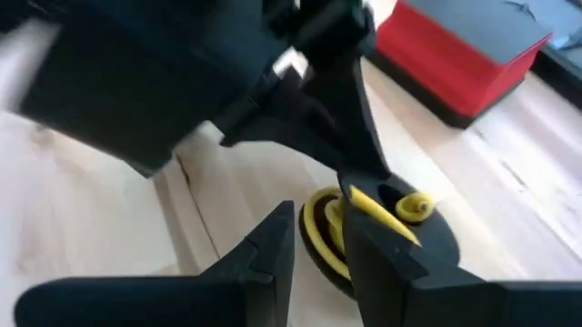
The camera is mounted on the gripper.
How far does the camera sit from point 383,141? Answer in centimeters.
About 21.4 centimeters

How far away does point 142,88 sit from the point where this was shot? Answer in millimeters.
About 73 millimeters

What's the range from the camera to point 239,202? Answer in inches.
About 6.7 inches

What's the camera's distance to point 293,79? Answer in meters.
About 0.136 meters

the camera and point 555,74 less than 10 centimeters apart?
Nope

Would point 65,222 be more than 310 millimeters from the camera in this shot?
Nope

